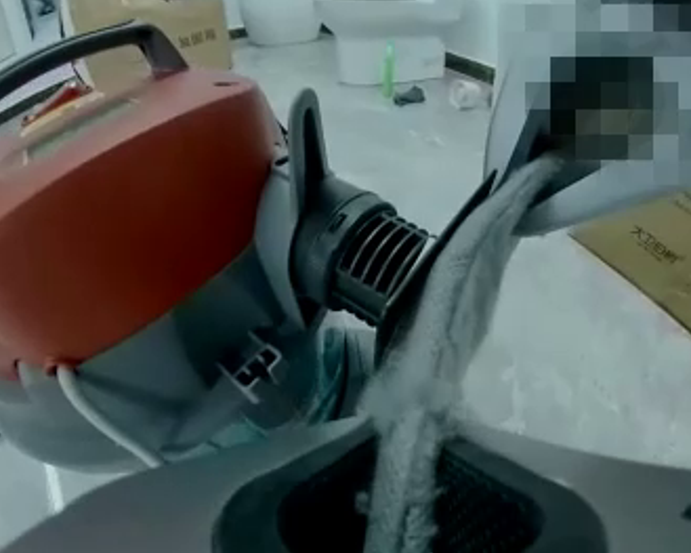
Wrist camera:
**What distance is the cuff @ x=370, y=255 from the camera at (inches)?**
around 5.2 inches

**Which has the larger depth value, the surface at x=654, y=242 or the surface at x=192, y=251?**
the surface at x=654, y=242

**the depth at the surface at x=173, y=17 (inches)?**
around 49.8 inches

